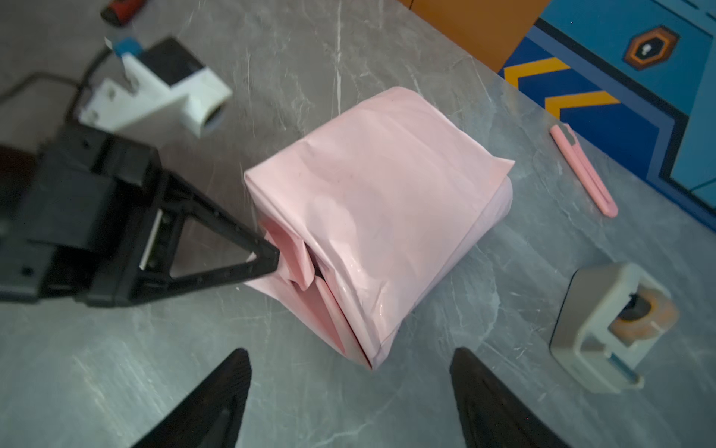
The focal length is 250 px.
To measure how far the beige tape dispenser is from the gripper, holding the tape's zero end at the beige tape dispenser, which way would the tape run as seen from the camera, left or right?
left
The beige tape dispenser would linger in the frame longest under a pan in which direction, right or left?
right
